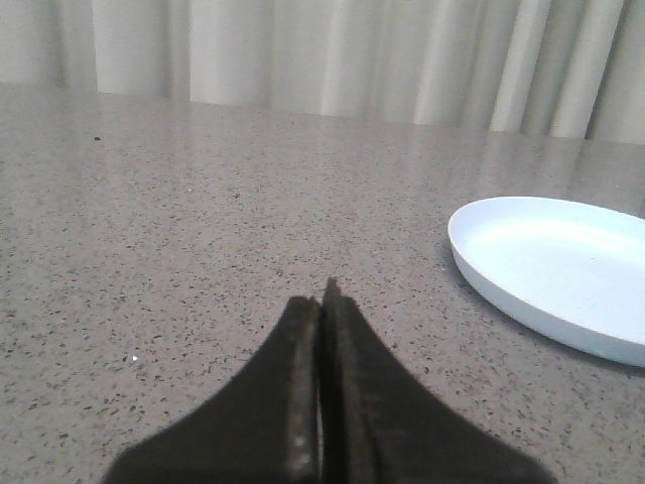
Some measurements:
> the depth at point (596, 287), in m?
0.312 metres, roughly.
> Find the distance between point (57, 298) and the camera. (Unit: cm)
Somewhere near 25.2 centimetres.
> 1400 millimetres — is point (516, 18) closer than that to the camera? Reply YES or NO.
YES.
